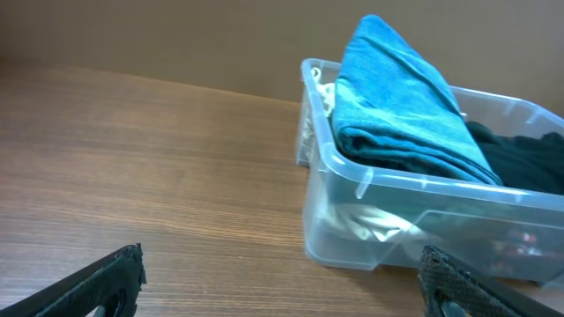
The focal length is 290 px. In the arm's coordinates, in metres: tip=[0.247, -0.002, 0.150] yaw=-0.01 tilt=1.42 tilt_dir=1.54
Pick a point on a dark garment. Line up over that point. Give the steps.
Dark garment: pixel (525, 158)
Where the gripper would land: below the picture
Offset right in the picture: about 0.312 m
Offset up in the picture: about 0.228 m
Picture right, in the arm's axes = (cos(yaw), sin(yaw)) = (cos(-0.01), sin(-0.01)) = (1.000, -0.010)
Picture up, in the arm's axes = (-sin(yaw), cos(yaw)) = (0.010, 1.000)
Move = offset right * picture right + offset up * picture up = 0.312 * (1.000, -0.010) + 0.228 * (0.010, 1.000) = (0.314, 0.225) m
Goal = tip + move = (0.247, -0.002) + (0.314, 0.225) = (0.561, 0.223) m
Distance to move = sqrt(0.314^2 + 0.225^2) = 0.386 m
Already lined up (within 0.02 m)? 0.386 >= 0.02, so no
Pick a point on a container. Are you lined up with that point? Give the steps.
Container: pixel (494, 224)
Where the gripper would land: below the picture
Offset right in the picture: about 0.205 m
Offset up in the picture: about 0.115 m
Picture right, in the arm's axes = (cos(yaw), sin(yaw)) = (cos(-0.01), sin(-0.01)) = (1.000, -0.010)
Picture up, in the arm's axes = (-sin(yaw), cos(yaw)) = (0.010, 1.000)
Move = offset right * picture right + offset up * picture up = 0.205 * (1.000, -0.010) + 0.115 * (0.010, 1.000) = (0.206, 0.113) m
Goal = tip + move = (0.247, -0.002) + (0.206, 0.113) = (0.453, 0.111) m
Distance to move = sqrt(0.206^2 + 0.113^2) = 0.235 m
Lined up (within 0.02 m)? 0.235 >= 0.02, so no
